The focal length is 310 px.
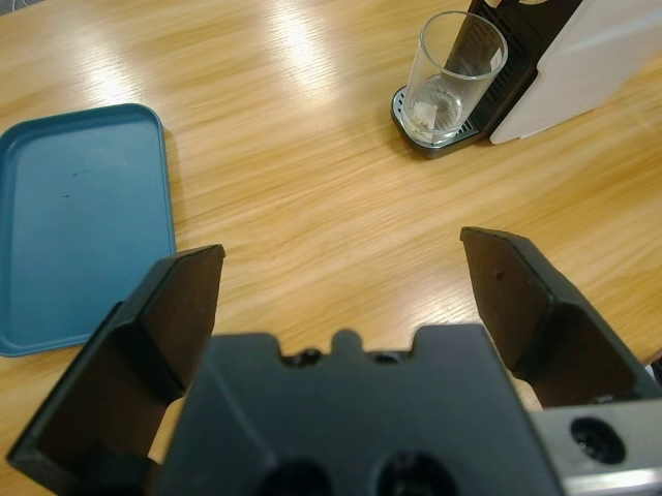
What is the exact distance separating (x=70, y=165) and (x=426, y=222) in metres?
0.366

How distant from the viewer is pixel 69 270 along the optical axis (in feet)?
0.912

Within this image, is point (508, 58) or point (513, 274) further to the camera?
point (508, 58)

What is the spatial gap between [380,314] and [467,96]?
204mm

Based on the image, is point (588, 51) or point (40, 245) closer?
point (588, 51)

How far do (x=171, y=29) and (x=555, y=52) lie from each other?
0.408 meters

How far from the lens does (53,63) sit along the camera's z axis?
33.8cm

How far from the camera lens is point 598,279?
317 mm

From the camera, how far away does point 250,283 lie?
289 mm

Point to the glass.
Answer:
[452,74]

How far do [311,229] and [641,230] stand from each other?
14.51 inches

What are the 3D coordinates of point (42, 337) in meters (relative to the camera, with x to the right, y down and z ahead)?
(-0.256, 0.060, 0.261)

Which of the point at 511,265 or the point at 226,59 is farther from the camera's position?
the point at 226,59

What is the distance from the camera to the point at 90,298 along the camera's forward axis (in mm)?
273

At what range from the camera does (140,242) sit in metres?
0.289

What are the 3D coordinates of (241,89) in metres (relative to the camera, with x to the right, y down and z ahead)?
(-0.109, -0.202, 0.347)

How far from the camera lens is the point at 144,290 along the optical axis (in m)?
0.082

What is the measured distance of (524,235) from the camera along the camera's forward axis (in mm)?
324
